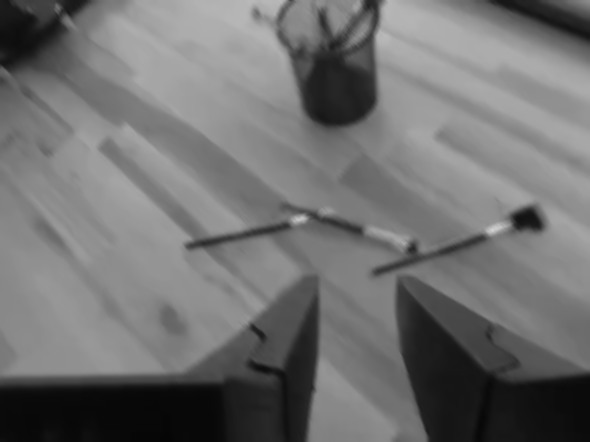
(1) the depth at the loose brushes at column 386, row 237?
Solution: About 35.3 centimeters
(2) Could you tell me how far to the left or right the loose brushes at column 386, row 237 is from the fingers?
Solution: Right: 4.2 centimeters
